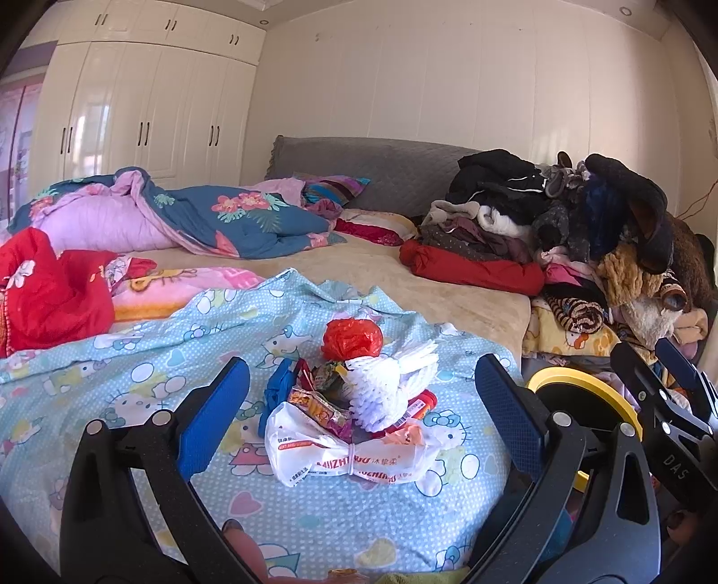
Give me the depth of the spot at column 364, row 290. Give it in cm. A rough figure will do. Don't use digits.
Seventy-four centimetres.
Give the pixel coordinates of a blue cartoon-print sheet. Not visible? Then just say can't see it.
column 135, row 359
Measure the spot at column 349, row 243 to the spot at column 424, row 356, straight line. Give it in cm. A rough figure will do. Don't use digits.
Ninety-eight centimetres.
